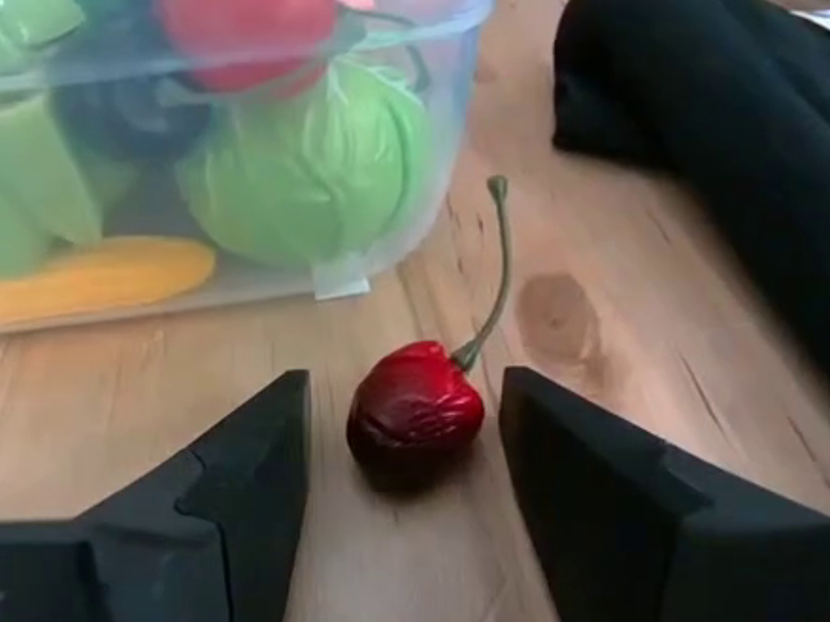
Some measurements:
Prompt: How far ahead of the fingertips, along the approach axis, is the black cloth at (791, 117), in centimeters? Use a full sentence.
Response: The gripper's remaining advance to be level with the black cloth at (791, 117) is 4.5 cm.

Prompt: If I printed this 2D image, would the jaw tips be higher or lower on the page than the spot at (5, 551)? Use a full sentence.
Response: The jaw tips are higher in the 2D image.

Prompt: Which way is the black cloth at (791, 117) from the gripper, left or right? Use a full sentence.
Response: For alignment with the black cloth at (791, 117), the direction of travel is right.

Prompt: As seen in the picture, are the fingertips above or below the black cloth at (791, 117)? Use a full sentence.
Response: In the picture, the fingertips are below the black cloth at (791, 117).

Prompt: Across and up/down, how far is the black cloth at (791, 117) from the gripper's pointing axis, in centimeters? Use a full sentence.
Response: The in-plane displacement from the gripper axis to the black cloth at (791, 117) amounts to 8.6 cm to the right and 4.4 cm up.

